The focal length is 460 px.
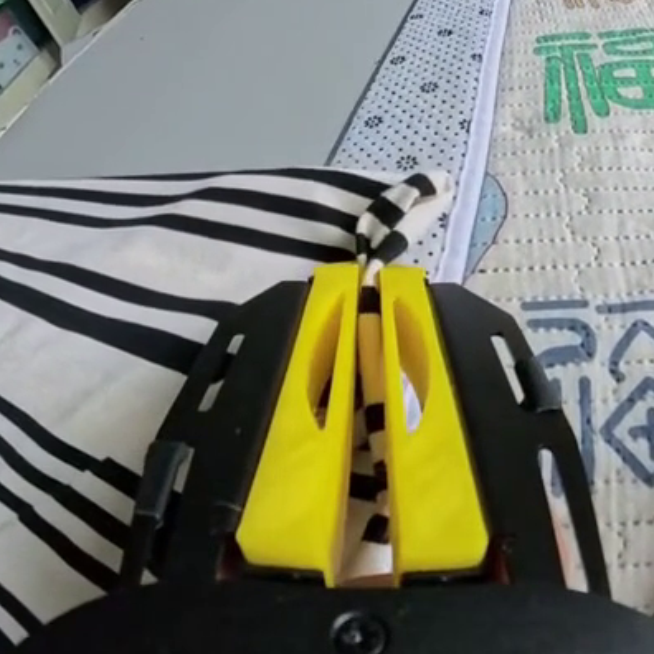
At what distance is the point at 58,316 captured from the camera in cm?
26.4

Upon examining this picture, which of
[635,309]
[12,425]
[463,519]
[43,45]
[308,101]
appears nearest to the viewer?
[463,519]

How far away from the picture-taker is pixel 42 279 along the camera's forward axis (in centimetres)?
28.9

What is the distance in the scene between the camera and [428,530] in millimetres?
63

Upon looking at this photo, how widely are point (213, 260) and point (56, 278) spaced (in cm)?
12.8

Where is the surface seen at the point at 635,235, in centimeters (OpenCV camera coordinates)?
(14.8, -4.1, 19.0)

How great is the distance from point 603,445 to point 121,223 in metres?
0.301

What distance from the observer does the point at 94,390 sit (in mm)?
227

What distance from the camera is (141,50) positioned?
0.483 metres

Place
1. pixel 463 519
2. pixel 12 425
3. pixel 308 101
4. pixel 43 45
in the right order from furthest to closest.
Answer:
pixel 43 45
pixel 308 101
pixel 12 425
pixel 463 519

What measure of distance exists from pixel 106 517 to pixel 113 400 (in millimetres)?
58

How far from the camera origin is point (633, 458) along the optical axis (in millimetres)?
152

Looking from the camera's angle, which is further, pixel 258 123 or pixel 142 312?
pixel 258 123

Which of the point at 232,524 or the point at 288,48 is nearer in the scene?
the point at 232,524

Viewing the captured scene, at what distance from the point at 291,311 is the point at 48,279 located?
260 mm

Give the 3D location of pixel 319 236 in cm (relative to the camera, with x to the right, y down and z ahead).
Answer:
(-0.4, -4.5, 22.9)

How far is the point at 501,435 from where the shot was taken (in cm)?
7.4

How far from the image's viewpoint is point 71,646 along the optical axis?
0.046 meters

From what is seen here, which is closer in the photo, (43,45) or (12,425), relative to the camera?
(12,425)

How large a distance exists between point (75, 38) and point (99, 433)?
2839mm

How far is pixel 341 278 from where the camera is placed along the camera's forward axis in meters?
0.114

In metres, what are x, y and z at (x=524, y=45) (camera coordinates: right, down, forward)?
(0.145, -0.207, 0.285)

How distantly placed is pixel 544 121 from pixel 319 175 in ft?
0.465
